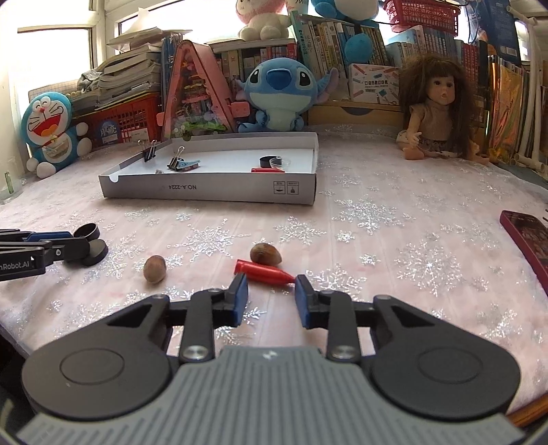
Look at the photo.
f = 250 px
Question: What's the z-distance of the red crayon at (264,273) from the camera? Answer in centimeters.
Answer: 17.2 cm.

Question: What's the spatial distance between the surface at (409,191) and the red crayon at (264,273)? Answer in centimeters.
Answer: Straight line: 23.3 cm.

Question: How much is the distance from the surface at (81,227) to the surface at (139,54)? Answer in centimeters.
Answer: ~51.7 cm

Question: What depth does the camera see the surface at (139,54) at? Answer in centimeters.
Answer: Depth: 49.4 cm.

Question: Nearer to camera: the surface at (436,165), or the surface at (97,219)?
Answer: Looks like the surface at (97,219).

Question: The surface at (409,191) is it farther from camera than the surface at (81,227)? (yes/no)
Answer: yes

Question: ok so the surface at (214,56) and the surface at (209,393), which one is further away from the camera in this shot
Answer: Looks like the surface at (214,56).

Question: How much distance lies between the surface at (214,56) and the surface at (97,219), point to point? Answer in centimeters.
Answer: They're about 51.0 cm apart.

